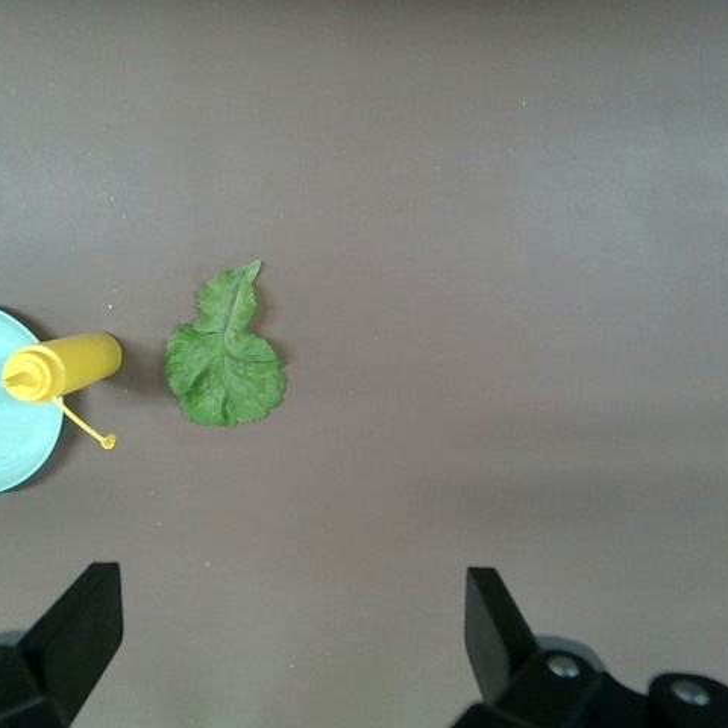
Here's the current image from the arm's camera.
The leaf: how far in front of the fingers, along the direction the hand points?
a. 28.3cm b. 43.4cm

b.

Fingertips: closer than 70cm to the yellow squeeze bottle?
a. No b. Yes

b.

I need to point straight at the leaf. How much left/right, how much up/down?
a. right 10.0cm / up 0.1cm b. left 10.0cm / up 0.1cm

b.

